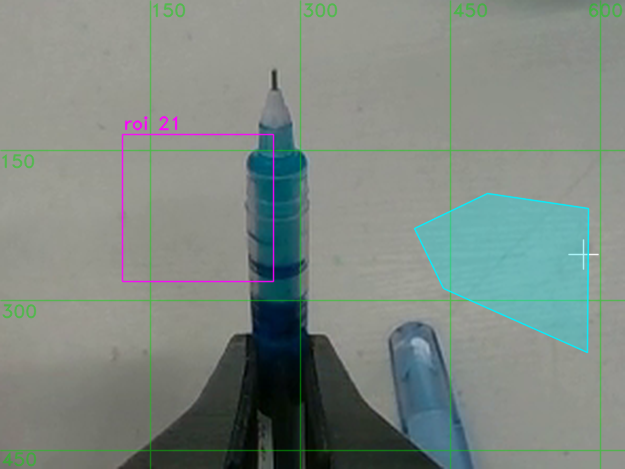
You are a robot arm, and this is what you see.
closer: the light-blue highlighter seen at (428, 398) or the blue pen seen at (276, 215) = blue pen
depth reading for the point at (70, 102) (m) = 0.409
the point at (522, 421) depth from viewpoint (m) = 0.346
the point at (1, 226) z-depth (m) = 0.403
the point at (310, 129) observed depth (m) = 0.385
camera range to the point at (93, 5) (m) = 0.417
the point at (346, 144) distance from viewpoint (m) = 0.381
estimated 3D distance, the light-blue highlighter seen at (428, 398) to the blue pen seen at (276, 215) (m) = 0.234
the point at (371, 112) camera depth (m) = 0.382
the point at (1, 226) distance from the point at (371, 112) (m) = 0.189
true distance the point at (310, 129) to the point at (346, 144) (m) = 0.018
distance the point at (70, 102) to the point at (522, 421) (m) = 0.261
